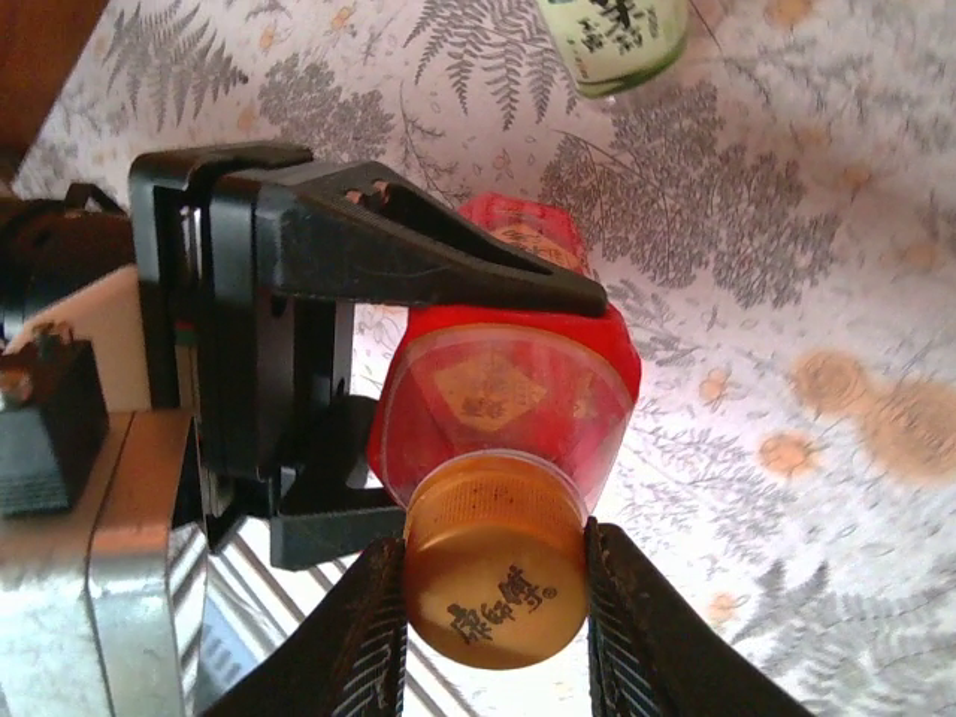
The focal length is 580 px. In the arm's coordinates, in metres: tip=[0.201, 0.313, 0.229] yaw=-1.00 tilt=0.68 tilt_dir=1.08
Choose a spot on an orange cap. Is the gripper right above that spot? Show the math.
Orange cap: pixel (496, 590)
Going straight down, the gripper lands at: (492, 558)
Offset right in the image: about 0.005 m
Offset up in the image: about -0.002 m
Image right, in the arm's axes = (cos(yaw), sin(yaw)) = (cos(-1.00), sin(-1.00)) = (0.540, -0.841)
Image up, in the arm's axes = (-sin(yaw), cos(yaw)) = (0.841, 0.540)
Move = offset right * image right + offset up * image up = 0.005 * (0.540, -0.841) + (-0.002) * (0.841, 0.540) = (0.001, -0.005) m
Goal = tip + move = (0.201, 0.313) + (0.001, -0.005) = (0.202, 0.308) m
Length of the move = sqrt(0.001^2 + (-0.005)^2) = 0.005 m
Lined up (within 0.02 m)? 0.005 < 0.02, so yes
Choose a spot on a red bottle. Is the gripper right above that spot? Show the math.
Red bottle: pixel (505, 407)
Going straight down, the gripper lands at: (492, 558)
Offset right in the image: about -0.002 m
Offset up in the image: about 0.026 m
Image right, in the arm's axes = (cos(yaw), sin(yaw)) = (cos(-1.00), sin(-1.00)) = (0.540, -0.841)
Image up, in the arm's axes = (-sin(yaw), cos(yaw)) = (0.841, 0.540)
Move = offset right * image right + offset up * image up = -0.002 * (0.540, -0.841) + 0.026 * (0.841, 0.540) = (0.021, 0.016) m
Goal = tip + move = (0.201, 0.313) + (0.021, 0.016) = (0.222, 0.329) m
Length of the move = sqrt(0.021^2 + 0.016^2) = 0.026 m
Lined up (within 0.02 m)? 0.026 >= 0.02, so no
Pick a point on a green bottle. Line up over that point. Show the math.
Green bottle: pixel (616, 44)
Going straight down, the gripper lands at: (492, 558)
Offset right in the image: about 0.006 m
Offset up in the image: about 0.183 m
Image right, in the arm's axes = (cos(yaw), sin(yaw)) = (cos(-1.00), sin(-1.00)) = (0.540, -0.841)
Image up, in the arm's axes = (-sin(yaw), cos(yaw)) = (0.841, 0.540)
Move = offset right * image right + offset up * image up = 0.006 * (0.540, -0.841) + 0.183 * (0.841, 0.540) = (0.157, 0.094) m
Goal = tip + move = (0.201, 0.313) + (0.157, 0.094) = (0.358, 0.407) m
Length of the move = sqrt(0.157^2 + 0.094^2) = 0.183 m
Lined up before moving (within 0.02 m)? 0.183 >= 0.02, so no
